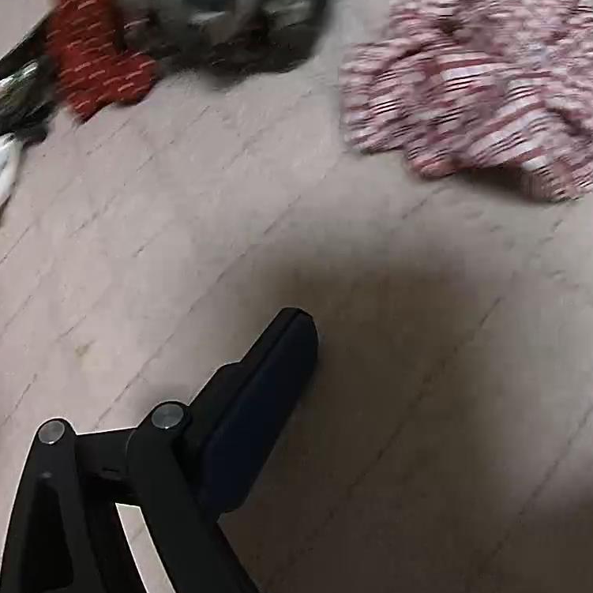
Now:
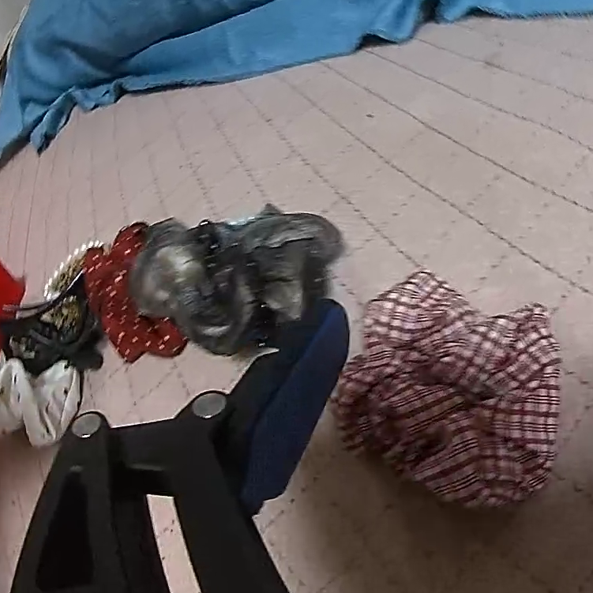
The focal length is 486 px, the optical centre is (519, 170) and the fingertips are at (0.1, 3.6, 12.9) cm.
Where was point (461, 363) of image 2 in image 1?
[506, 31]
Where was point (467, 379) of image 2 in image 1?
[513, 47]
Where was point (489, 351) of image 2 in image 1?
[537, 23]
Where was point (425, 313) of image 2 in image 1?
out of view
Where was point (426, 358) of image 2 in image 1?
[463, 30]
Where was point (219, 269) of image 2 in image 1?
out of view
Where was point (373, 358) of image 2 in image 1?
[396, 35]
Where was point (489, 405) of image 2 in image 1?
[541, 73]
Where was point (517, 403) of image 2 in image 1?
[571, 75]
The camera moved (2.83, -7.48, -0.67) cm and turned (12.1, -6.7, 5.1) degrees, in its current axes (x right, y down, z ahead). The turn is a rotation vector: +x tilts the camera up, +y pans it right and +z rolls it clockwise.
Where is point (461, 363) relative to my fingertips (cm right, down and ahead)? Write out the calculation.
Match in image 1: (506, 31)
Lens distortion: too large to triangulate
Depth ≈ 14.6 cm
Right of the camera ≈ -1.8 cm
Down from the camera ≈ 6.2 cm
From the fingertips = (right, down, depth) - fingertips = (-1.8, 6.2, 14.6) - (0.1, 3.6, 12.9) = (-1.9, 2.6, 1.7) cm
Between the fingers? no
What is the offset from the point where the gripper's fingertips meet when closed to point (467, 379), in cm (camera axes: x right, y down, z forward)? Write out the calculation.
Match in image 1: (513, 47)
Lens distortion: too large to triangulate
Depth ≈ 14.4 cm
Right of the camera ≈ -1.7 cm
Down from the camera ≈ 6.7 cm
From the fingertips = (right, down, depth) - fingertips = (-1.7, 6.7, 14.4) - (0.1, 3.6, 12.9) = (-1.8, 3.1, 1.5) cm
Between the fingers? no
